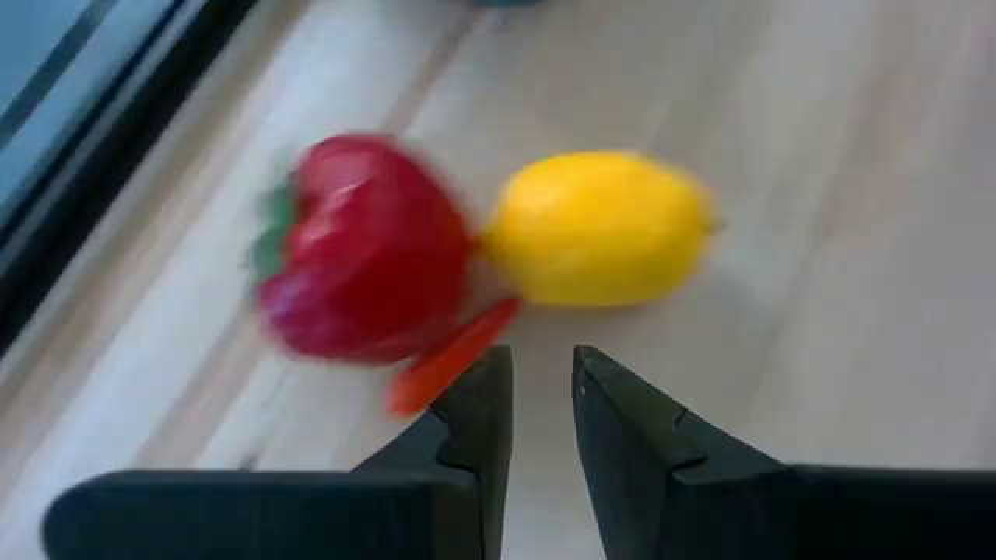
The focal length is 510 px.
> Which direction, right or left as seen in the image, should the lemon be nudged to get it farther from the red tomato seen at x=361, y=248?
[A] right [B] left
[A]
> If the picture were mirrored horizontally, on which side of the lemon would the red tomato seen at x=361, y=248 show up, left or right?
[A] left [B] right
[B]
